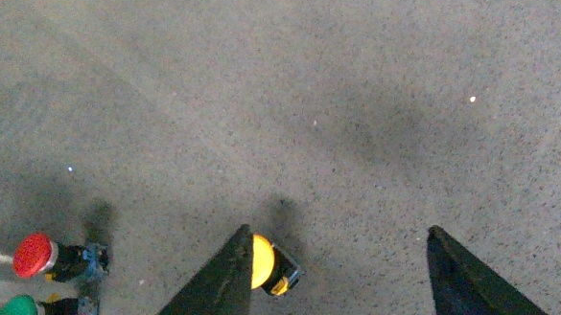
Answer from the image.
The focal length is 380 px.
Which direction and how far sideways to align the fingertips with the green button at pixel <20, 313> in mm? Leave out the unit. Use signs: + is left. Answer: 246
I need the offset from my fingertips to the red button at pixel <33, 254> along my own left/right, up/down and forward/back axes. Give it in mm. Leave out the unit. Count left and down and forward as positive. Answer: 252, 178, 168
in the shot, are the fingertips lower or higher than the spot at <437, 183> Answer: lower
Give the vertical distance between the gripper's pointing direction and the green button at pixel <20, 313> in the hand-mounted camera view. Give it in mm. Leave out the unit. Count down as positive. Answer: 204
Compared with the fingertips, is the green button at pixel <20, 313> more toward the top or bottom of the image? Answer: bottom
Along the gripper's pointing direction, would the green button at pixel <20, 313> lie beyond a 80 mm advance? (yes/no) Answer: yes
